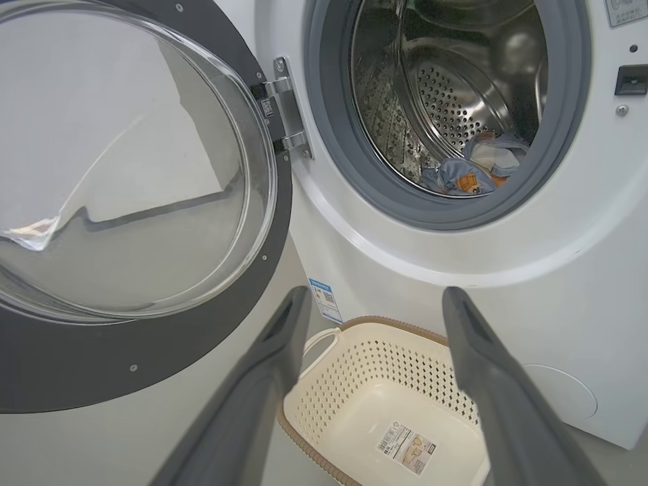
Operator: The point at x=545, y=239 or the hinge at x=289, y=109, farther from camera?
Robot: the hinge at x=289, y=109
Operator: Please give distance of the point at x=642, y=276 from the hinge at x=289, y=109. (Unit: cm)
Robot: 44.2 centimetres
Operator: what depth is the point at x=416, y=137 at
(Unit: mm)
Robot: 666 millimetres
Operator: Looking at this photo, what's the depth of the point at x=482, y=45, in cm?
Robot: 54.0 centimetres
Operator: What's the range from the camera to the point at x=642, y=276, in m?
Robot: 0.253 metres
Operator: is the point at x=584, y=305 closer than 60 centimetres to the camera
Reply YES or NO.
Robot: YES
